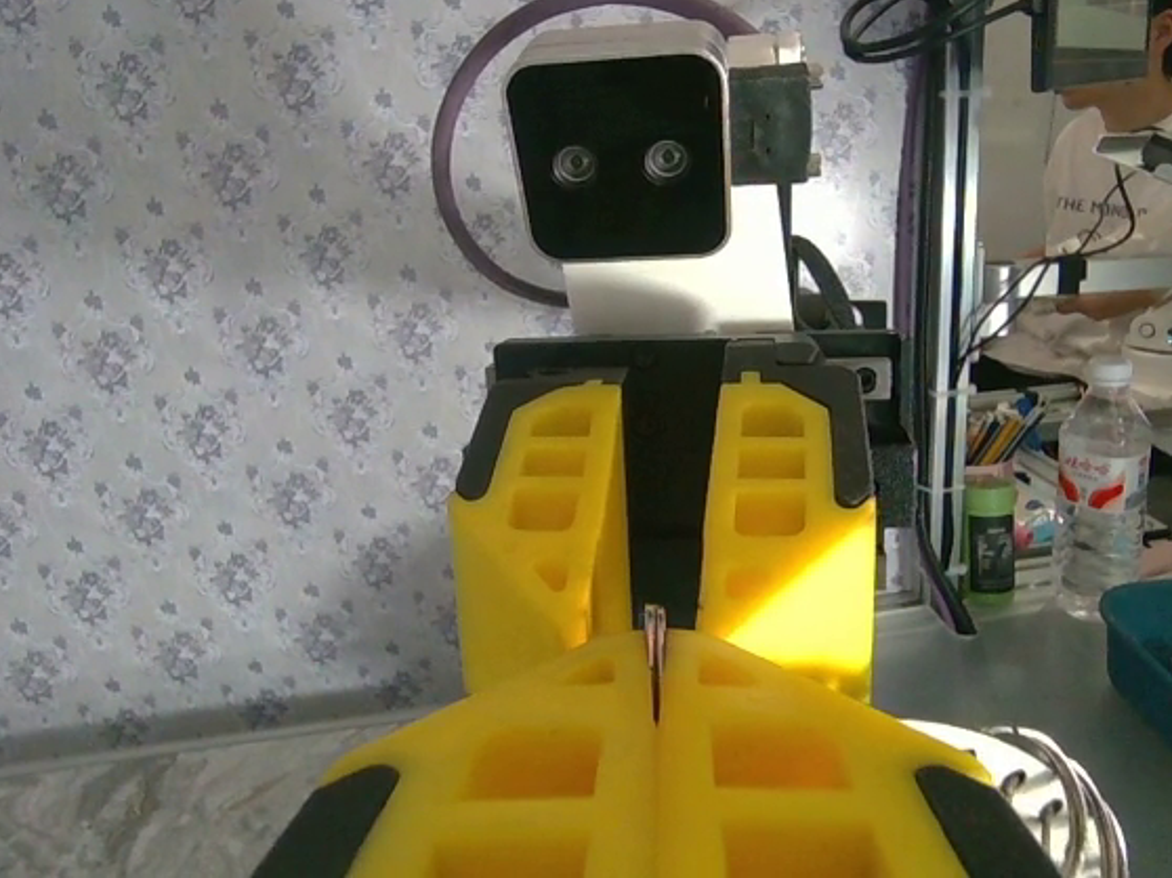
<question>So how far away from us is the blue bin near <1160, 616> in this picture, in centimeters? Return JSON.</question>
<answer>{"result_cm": 63.0}</answer>
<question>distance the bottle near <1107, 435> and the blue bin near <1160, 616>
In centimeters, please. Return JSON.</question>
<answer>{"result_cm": 14.3}</answer>
